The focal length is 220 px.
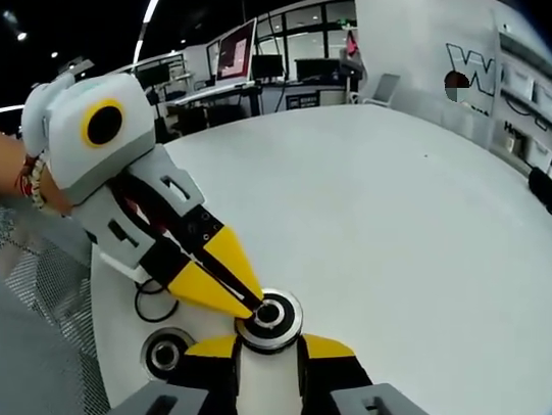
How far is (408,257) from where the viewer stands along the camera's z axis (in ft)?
0.56

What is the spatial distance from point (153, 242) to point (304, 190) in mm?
194

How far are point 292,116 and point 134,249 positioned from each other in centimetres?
63.4

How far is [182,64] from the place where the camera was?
3867 millimetres

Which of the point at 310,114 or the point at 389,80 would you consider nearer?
the point at 310,114

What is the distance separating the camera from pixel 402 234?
0.642ft

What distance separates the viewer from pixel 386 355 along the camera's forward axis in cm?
10.4

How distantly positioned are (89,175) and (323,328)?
0.563 feet

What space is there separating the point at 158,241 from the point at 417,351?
18.3cm

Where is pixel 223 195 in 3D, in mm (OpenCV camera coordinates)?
(-64, -15, 264)

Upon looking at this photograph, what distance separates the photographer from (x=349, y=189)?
0.872 ft

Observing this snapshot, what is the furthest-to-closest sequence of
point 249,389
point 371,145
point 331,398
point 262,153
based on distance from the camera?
point 371,145 > point 262,153 > point 249,389 > point 331,398

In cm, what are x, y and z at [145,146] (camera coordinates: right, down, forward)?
(-8.3, -4.1, 11.7)

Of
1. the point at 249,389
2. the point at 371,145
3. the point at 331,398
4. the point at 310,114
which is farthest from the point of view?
the point at 310,114

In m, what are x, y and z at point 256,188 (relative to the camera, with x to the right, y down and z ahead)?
(-0.025, -0.024, 0.274)

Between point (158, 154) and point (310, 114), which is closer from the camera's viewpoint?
point (158, 154)

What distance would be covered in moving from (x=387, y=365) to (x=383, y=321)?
34mm

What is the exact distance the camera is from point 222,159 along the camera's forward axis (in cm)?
36.3

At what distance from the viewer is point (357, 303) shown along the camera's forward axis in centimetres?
14.0

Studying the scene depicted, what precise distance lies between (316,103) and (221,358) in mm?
2308

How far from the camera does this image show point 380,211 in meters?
0.23

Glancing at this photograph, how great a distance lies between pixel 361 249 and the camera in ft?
0.60

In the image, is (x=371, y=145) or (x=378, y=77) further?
(x=378, y=77)
